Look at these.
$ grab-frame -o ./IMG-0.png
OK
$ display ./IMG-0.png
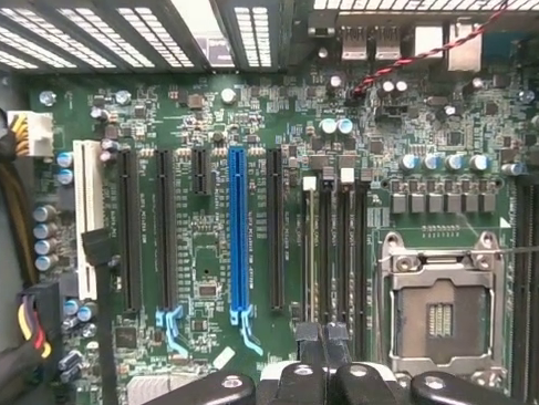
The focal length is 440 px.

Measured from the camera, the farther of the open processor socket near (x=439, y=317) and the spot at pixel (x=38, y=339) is the open processor socket near (x=439, y=317).
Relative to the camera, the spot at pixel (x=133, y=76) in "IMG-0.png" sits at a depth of 24.8 cm.
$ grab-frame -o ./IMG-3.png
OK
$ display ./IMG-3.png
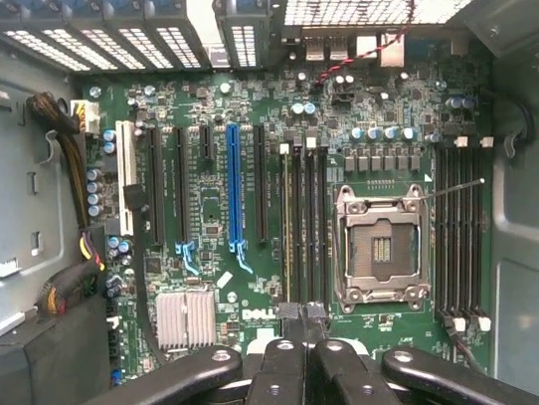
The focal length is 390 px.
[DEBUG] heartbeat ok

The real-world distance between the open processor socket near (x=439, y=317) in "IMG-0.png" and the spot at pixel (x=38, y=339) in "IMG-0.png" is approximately 21.4 cm.
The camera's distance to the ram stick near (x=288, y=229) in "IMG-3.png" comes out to 31.4 cm.
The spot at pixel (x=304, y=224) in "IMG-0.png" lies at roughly 25.0 cm from the camera.
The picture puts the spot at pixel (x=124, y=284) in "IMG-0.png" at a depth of 24.8 cm.
